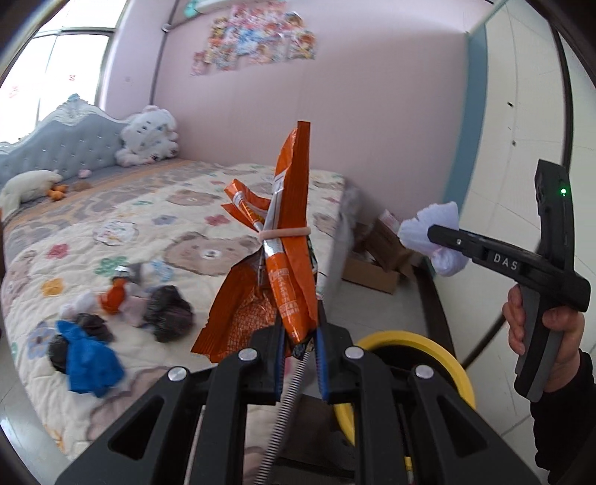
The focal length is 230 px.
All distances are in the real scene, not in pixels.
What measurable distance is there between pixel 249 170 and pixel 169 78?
1.648 m

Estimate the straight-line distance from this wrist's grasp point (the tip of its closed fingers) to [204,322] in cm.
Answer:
24.7

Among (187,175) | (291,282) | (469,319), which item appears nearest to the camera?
(291,282)

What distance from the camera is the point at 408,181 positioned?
1487 millimetres

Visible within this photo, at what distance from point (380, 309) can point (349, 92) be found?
1520 millimetres

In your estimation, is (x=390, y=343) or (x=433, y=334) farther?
(x=433, y=334)

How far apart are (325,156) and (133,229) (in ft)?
4.702

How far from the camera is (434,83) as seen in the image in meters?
1.089

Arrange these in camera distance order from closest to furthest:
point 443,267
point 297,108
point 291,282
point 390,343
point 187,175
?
1. point 291,282
2. point 443,267
3. point 390,343
4. point 187,175
5. point 297,108

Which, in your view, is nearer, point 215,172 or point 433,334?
point 433,334

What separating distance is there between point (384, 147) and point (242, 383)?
1.722 m

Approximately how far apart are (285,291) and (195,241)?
51.0 centimetres

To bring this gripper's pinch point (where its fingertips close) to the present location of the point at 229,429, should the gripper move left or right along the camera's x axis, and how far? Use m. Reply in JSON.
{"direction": "left", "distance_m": 0.017}

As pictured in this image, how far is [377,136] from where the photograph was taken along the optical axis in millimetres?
1427

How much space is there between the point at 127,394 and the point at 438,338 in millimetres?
1300

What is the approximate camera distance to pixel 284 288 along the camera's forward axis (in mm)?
102

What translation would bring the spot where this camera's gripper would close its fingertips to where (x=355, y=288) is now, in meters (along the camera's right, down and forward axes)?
(0.378, 0.191, 1.333)

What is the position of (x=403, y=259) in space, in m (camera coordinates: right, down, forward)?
(0.719, 0.036, 1.448)

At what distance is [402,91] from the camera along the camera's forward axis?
1.211 meters

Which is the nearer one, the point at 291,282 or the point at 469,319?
the point at 291,282

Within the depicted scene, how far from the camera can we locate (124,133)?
1.464 meters

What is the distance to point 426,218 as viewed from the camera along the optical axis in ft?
0.690

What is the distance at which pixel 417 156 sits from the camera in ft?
4.544

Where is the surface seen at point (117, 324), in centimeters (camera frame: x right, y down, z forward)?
(-28.3, 10.9, 26.2)

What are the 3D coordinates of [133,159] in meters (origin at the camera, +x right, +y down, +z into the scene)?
(-1.547, -0.888, 1.597)

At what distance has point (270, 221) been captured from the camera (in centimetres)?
11.6

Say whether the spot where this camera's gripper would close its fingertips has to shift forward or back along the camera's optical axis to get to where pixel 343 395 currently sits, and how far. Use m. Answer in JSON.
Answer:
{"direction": "back", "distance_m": 0.070}
